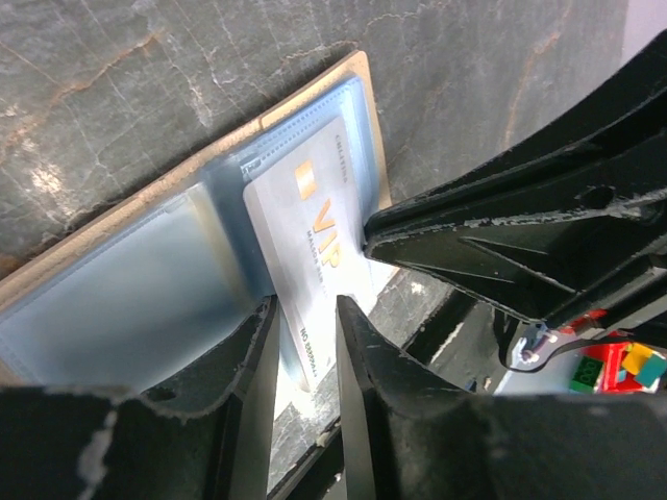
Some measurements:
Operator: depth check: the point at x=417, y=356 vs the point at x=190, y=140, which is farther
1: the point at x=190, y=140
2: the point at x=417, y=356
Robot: 2
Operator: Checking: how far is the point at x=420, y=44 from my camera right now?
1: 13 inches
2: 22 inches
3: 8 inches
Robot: 3
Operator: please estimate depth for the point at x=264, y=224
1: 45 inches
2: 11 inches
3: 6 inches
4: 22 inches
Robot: 3
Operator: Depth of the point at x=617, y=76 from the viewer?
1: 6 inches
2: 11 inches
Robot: 1
